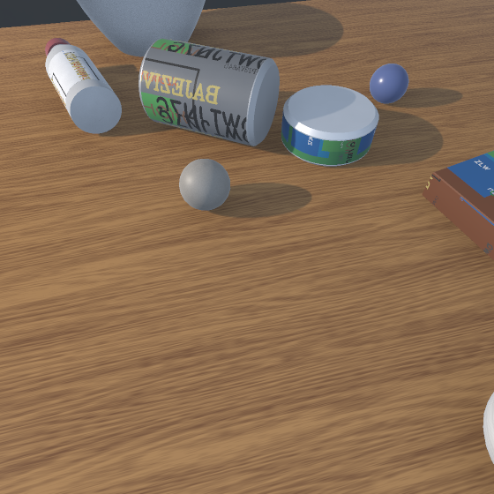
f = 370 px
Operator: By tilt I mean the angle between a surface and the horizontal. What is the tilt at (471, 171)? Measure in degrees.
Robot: 0°
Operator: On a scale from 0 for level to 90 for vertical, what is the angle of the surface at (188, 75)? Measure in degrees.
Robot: 43°
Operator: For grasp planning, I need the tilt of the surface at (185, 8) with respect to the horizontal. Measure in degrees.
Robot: 70°
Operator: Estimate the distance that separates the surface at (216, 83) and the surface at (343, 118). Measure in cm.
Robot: 11.2 centimeters
